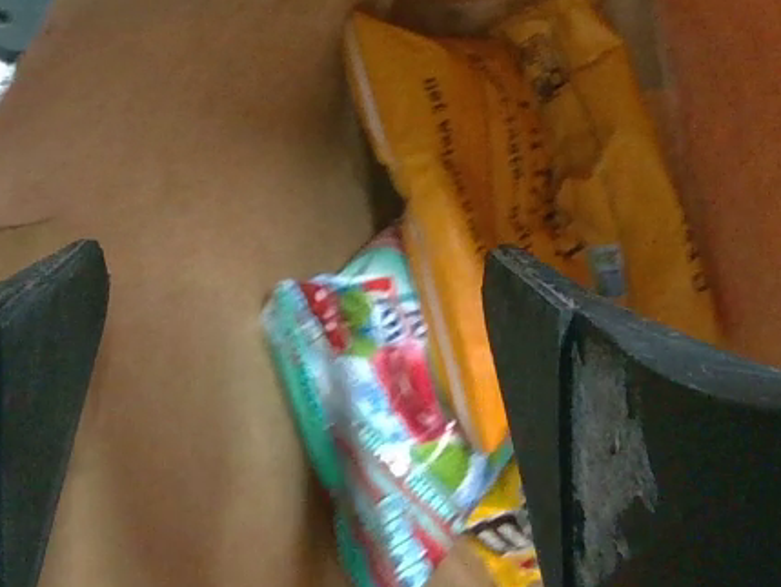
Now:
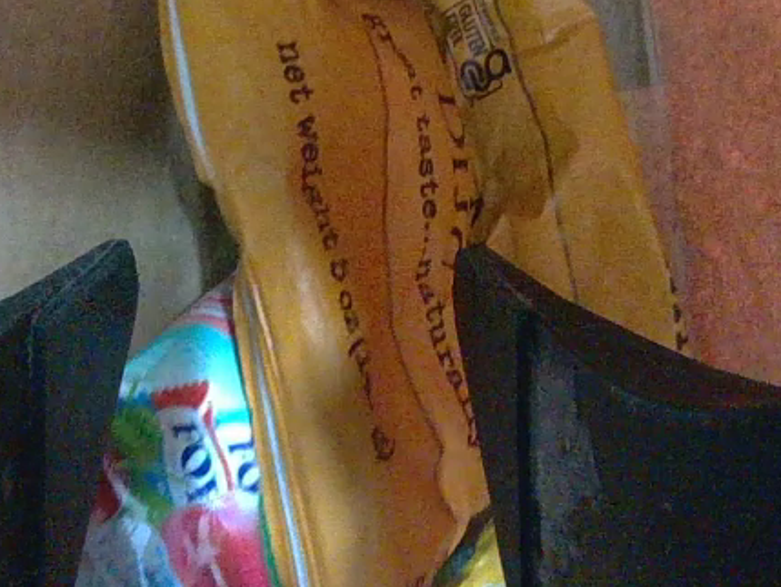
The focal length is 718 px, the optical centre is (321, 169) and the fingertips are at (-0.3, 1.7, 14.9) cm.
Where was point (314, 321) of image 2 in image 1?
[454, 237]
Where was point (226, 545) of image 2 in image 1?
[408, 369]
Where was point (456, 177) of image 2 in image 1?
[533, 154]
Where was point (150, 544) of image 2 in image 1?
[365, 367]
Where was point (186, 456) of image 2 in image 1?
[383, 317]
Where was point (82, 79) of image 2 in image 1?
[300, 104]
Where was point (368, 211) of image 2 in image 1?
[482, 174]
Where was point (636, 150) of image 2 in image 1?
[655, 132]
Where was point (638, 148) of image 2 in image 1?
[656, 130]
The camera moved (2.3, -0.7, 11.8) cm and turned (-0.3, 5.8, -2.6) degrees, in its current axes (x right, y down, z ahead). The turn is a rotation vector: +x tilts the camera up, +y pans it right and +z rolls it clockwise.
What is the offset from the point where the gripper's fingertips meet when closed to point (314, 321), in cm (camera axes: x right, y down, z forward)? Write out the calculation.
In image 1: (454, 237)
Lens distortion: small
Without the rotation = (454, 237) rotated by (0.3, -5.8, 2.6) degrees = (377, 237)
Disparity in y = 237 - 321 = -84 px
Pixels from centre = 237 - 169 = 68 px
Depth = (focal length * move down - pixels from centre * move ahead) / disparity = (718 * (-0.7) - 68 * 11.8) / (-84) = (-502.6 - 802.4) / (-84) = -1305 / (-84) = 15.5 cm
Right of the camera = (x - centre x) * depth / focal length = (314 - 321) * 15.5 / 718 = -0.2 cm
Down from the camera = (y - centre y) * depth / focal length = (321 - 169) * 15.5 / 718 = 3.3 cm
Offset = (right, down, depth) - fingertips = (-0.2, 3.3, 15.5) - (-0.3, 1.7, 14.9) = (0.1, 1.6, 0.6) cm
Would the fingertips close on that exact spot? maybe
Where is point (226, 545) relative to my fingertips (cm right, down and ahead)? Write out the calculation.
In image 1: (408, 369)
Lens distortion: small
Without the rotation = (408, 369) rotated by (0.3, -5.8, 2.6) degrees = (326, 366)
Disparity in y = 366 - 545 = -179 px
Pixels from centre = 366 - 169 = 197 px
Depth = (focal length * move down - pixels from centre * move ahead) / disparity = (718 * (-0.7) - 197 * 11.8) / (-179) = (-502.6 - 2324.6) / (-179) = -2827.2 / (-179) = 15.8 cm
Right of the camera = (x - centre x) * depth / focal length = (226 - 321) * 15.8 / 718 = -2.1 cm
Down from the camera = (y - centre y) * depth / focal length = (545 - 169) * 15.8 / 718 = 8.3 cm
Offset = (right, down, depth) - fingertips = (-2.1, 8.3, 15.8) - (-0.3, 1.7, 14.9) = (-1.8, 6.6, 0.9) cm
Would the fingertips close on that exact spot? no
